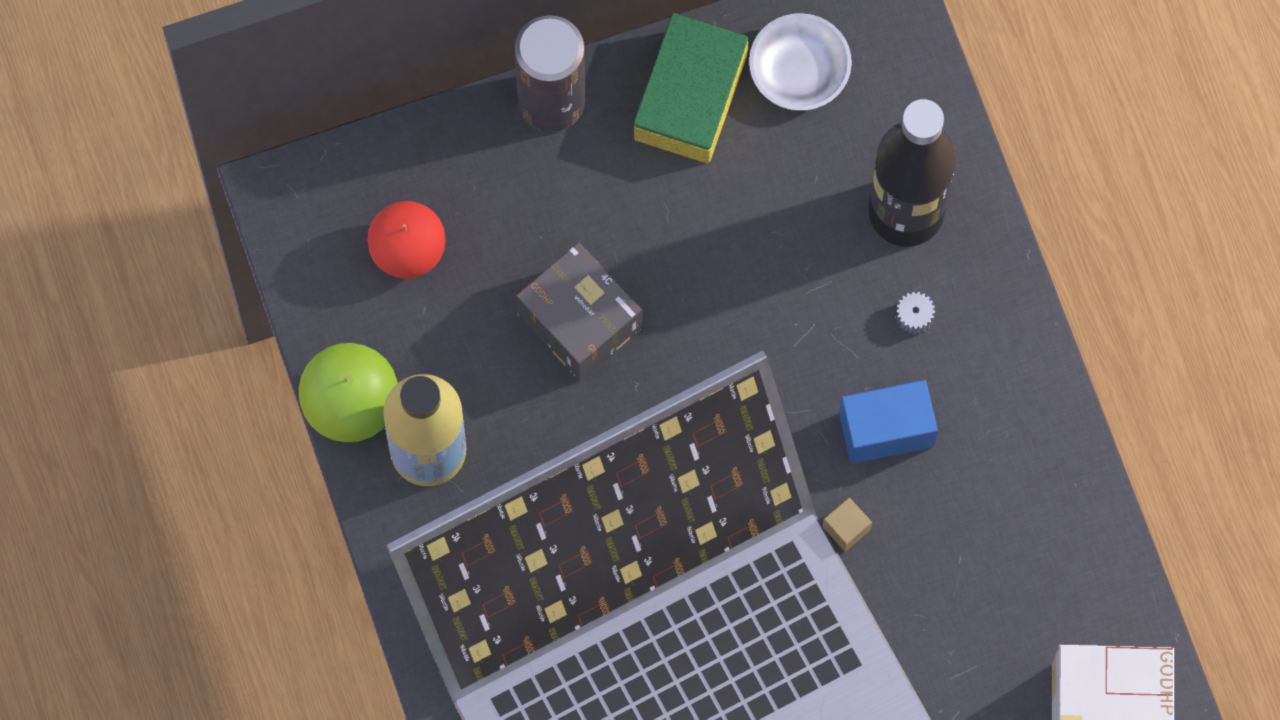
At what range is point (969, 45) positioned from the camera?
4.63 meters

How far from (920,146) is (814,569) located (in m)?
0.35

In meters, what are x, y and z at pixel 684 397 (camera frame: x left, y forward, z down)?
(-0.033, 3.719, 0.028)

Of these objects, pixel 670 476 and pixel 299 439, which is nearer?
pixel 670 476

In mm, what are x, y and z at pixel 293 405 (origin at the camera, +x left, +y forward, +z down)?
(313, 4539, 41)

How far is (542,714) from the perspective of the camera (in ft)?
12.56

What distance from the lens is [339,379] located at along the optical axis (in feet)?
12.59

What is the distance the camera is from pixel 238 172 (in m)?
3.96

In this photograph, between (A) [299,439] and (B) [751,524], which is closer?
(B) [751,524]

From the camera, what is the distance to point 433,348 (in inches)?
154.26

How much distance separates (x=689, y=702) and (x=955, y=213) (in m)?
0.45

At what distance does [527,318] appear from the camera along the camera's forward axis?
153.67 inches

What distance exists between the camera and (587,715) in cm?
382.8

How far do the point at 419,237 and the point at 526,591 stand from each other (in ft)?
0.99

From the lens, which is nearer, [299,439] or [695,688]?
[695,688]

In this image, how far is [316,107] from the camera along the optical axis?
13.123 feet

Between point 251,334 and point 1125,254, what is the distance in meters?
0.80
